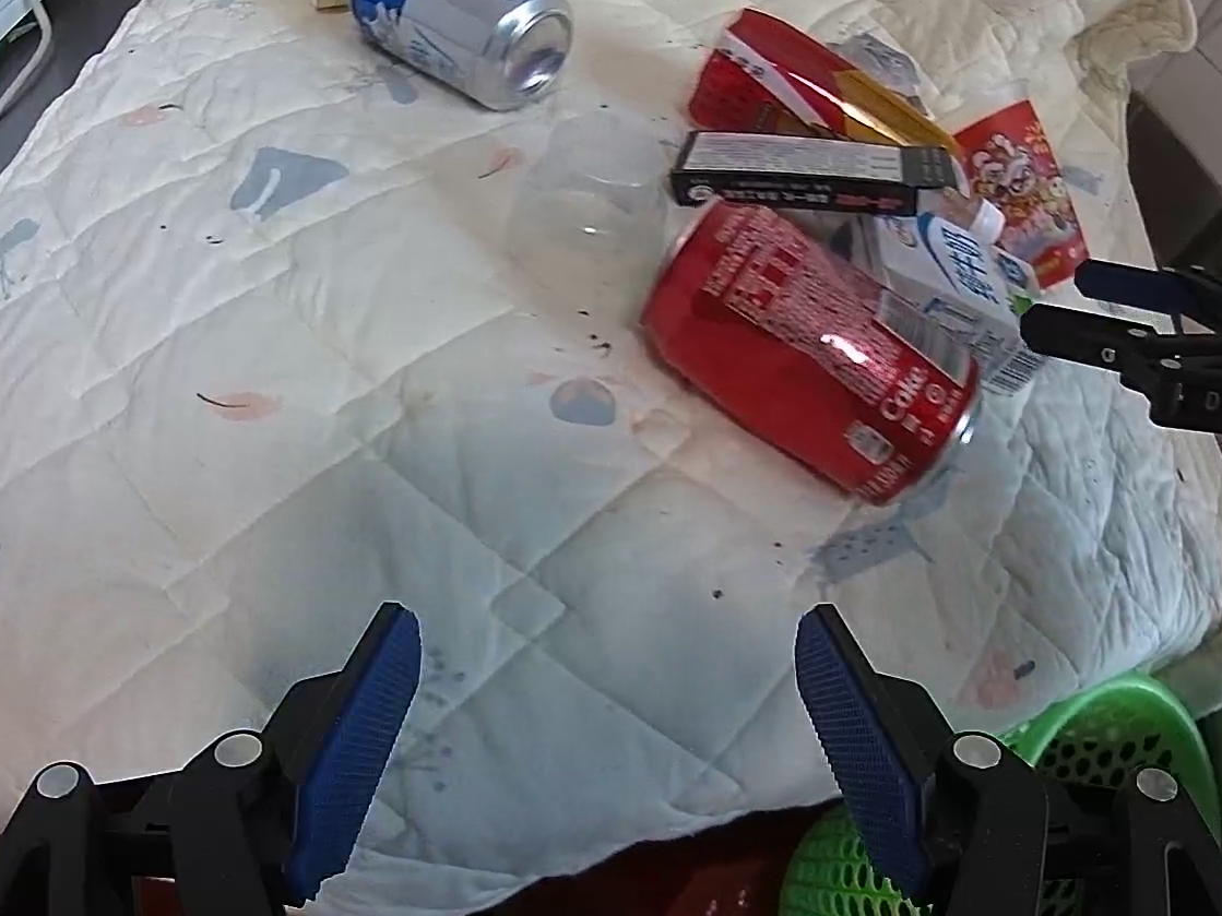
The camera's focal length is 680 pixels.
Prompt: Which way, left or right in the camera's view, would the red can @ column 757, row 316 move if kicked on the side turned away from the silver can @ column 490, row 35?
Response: Left.

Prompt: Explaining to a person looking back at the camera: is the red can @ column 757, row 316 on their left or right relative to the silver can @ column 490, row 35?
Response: Left.

